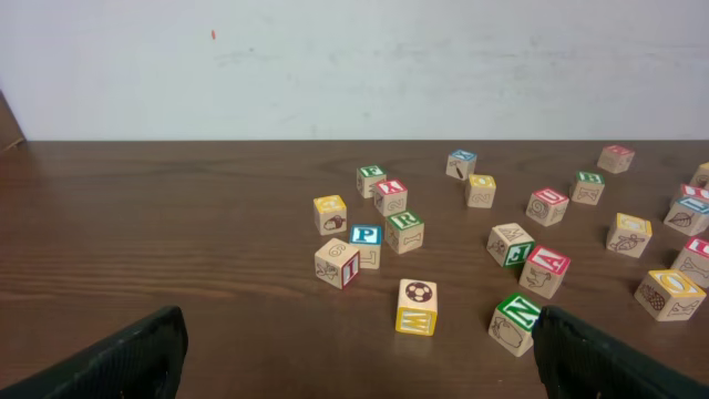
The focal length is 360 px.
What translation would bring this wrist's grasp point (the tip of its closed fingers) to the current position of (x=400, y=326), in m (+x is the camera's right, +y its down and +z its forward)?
(0.035, 0.067, 0.191)

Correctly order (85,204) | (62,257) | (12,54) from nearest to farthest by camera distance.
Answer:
(62,257)
(85,204)
(12,54)

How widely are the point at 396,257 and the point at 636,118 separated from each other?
1.776 feet

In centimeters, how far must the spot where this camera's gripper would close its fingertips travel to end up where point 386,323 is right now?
21.5

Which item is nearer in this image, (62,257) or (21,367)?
(21,367)

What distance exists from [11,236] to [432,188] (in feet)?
1.609

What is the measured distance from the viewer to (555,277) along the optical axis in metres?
0.307

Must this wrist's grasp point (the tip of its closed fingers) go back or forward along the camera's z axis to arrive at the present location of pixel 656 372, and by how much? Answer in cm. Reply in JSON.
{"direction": "back", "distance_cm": 3.6}

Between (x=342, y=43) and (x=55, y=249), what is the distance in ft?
1.451

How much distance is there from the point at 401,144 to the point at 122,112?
466 millimetres

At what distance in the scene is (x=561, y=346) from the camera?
0.257 ft

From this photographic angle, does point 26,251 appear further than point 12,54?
No

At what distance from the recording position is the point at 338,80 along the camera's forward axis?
56.8 centimetres

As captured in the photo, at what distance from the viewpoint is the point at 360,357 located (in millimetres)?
271

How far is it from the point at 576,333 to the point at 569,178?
509mm

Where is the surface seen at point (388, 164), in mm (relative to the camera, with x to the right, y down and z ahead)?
(46, -53, 543)

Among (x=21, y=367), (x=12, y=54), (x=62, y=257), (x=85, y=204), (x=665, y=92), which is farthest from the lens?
(x=665, y=92)

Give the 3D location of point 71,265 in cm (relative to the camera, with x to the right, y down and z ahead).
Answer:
(-28.2, 6.5, 35.1)

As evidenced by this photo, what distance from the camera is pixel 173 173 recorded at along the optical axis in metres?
0.513

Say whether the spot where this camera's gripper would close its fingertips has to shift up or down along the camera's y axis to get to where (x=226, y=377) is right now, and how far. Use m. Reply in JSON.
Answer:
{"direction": "down", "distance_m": 0.093}

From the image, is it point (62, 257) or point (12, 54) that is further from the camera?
point (12, 54)

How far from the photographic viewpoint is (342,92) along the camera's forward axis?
57.9cm

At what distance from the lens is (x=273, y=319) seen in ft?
0.980

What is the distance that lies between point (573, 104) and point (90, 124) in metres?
0.811

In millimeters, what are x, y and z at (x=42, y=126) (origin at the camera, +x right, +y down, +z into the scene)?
(-532, -123, 600)

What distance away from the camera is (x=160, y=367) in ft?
0.285

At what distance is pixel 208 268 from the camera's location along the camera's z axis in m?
0.350
